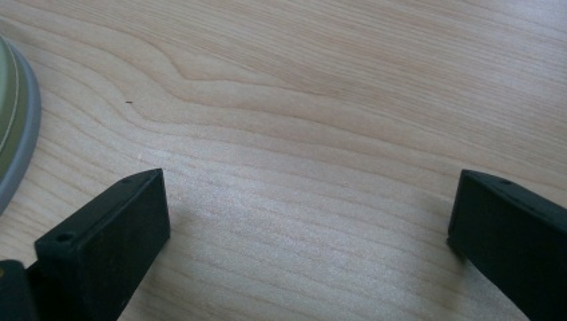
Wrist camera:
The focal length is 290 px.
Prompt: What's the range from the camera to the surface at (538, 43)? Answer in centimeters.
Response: About 13.5 centimeters from the camera.

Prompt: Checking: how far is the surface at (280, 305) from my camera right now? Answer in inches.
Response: It's roughly 3.4 inches from the lens.

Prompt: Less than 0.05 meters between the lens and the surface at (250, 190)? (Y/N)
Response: N.

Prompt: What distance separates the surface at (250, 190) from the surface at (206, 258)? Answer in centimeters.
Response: About 2.7 centimeters, straight-line.

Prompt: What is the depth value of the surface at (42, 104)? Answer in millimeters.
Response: 120 millimeters, roughly.

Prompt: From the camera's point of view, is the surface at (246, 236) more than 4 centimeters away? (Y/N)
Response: Y.

